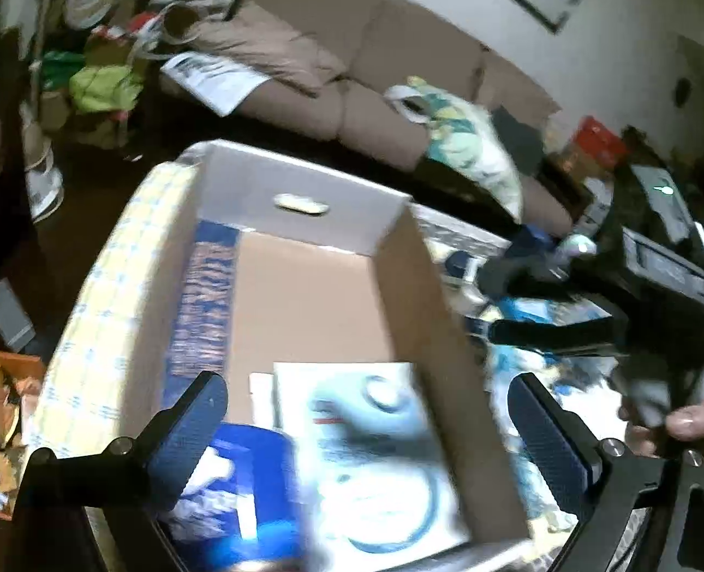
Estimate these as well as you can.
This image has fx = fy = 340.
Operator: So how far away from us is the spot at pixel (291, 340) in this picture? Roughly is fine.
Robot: Around 323 mm.
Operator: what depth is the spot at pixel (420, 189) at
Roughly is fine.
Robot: Around 1112 mm.
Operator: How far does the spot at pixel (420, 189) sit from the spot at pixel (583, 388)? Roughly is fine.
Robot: Around 857 mm.
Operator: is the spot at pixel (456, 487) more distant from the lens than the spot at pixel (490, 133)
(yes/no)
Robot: No.
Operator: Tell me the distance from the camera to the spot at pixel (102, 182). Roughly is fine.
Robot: Around 833 mm.
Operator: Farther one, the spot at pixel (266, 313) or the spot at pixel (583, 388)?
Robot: The spot at pixel (583, 388).
